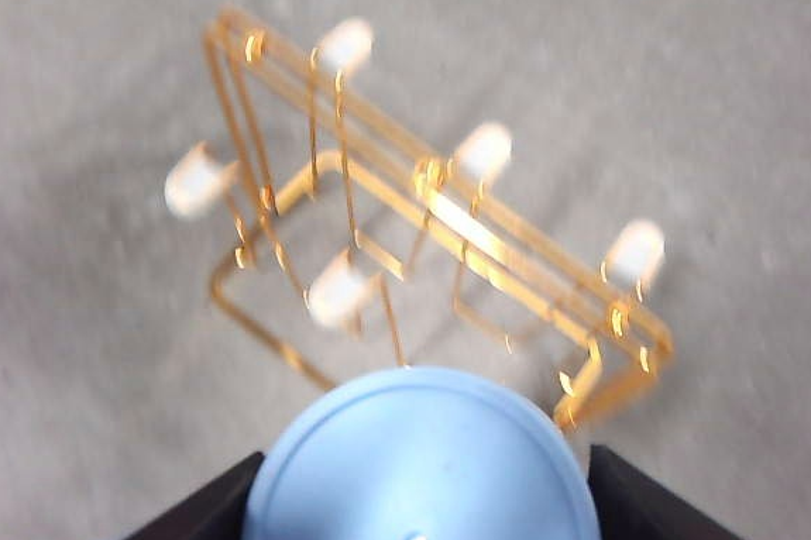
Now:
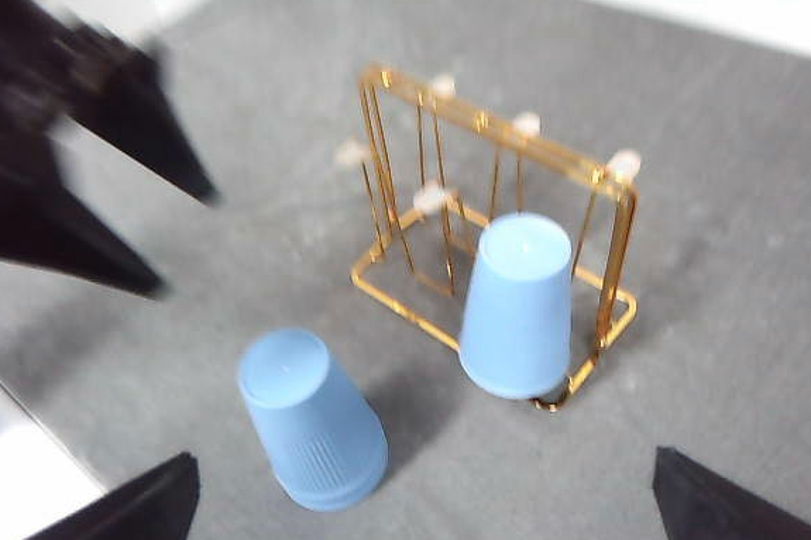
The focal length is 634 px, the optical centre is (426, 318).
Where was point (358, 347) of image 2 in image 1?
[226, 415]
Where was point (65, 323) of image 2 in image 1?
out of view
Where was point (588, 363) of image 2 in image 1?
hidden
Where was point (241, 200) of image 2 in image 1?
[23, 140]
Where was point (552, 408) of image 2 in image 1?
hidden
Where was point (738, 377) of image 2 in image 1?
[715, 464]
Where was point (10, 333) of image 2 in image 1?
out of view
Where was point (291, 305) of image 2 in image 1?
[118, 340]
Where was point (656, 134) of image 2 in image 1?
[634, 70]
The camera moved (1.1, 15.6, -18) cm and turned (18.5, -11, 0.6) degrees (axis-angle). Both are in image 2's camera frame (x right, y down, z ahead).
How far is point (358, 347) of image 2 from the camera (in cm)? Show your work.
Match in image 1: (226, 415)
Lens distortion: small
Without the rotation = (226, 415) rotated by (-18.5, 11, -0.6) degrees = (343, 636)
Shift in y = 636 - 347 = 289 px
Pixels from centre = 636 - 318 = 318 px
Depth = (focal length * move down - pixels from centre * move ahead) / shift = (634 * 15.6 - 318 * (-18)) / 289 = (9890.4 - (-5724)) / 289 = 15614.4 / 289 = 54.0 cm
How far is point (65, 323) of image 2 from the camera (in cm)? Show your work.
Match in image 1: out of view, so can't triangulate
Depth: about 59.3 cm
